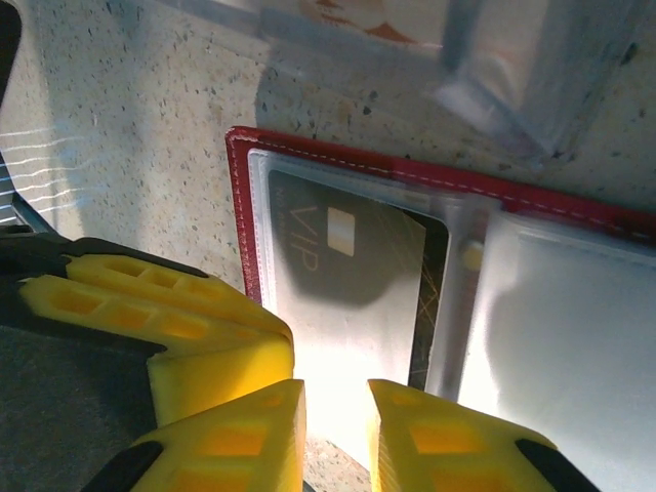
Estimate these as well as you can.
(1) So how much further back is the point at x=68, y=73 than the point at x=166, y=136, then? Use inches. Round it. Don't use digits.
Solution: two inches
(2) So how much further back is the point at x=34, y=242 than the point at x=578, y=248, then? Use inches. Round it. Don't use digits.
Solution: two inches
(3) So how much further back is the point at x=365, y=363 than the point at x=167, y=416, then? Use inches. Round it. Don't use digits.
Solution: one inch
(4) What's the distance between the point at x=365, y=363 and the point at x=68, y=73? Use inches. Round it. Don't use digits.
Solution: nine inches
(5) The point at x=30, y=386 is less than 2 inches from camera, true? Answer yes or no.
Solution: no
(6) How far is it from the point at x=167, y=416 over to the point at x=30, y=386? Use inches. Round it. Don't use digits.
Solution: one inch
